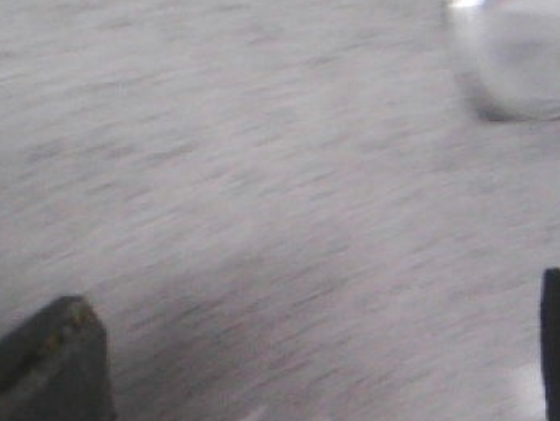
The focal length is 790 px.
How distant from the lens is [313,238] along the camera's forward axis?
0.731ft

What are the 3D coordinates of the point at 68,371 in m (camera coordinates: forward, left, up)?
(0.098, 0.025, -0.019)

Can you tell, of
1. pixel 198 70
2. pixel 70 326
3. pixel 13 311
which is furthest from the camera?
pixel 198 70

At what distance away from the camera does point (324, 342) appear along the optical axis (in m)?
0.218

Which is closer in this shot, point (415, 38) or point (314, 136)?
point (314, 136)

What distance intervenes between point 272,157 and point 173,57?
38 mm

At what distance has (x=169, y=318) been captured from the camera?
0.649 ft

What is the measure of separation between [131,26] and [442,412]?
0.456ft

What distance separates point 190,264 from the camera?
203 mm

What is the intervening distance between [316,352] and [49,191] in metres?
0.081

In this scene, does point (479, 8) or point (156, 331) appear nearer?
point (156, 331)

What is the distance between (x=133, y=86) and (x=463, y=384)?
0.423 feet

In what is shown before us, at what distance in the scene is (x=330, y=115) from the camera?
23.5 cm

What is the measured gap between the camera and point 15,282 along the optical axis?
7.19 inches

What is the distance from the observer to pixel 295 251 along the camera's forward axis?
0.219m

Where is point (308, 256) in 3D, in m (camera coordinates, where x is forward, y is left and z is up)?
(0.221, -0.008, -0.013)

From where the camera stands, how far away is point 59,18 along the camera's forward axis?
0.659 ft

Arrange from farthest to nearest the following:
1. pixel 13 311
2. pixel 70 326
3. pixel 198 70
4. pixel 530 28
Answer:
pixel 530 28, pixel 198 70, pixel 13 311, pixel 70 326

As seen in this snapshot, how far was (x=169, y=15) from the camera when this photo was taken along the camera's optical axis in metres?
0.216

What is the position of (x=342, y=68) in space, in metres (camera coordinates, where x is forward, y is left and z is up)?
(0.241, -0.019, 0.044)

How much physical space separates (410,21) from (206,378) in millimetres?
134

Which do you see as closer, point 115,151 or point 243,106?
point 115,151
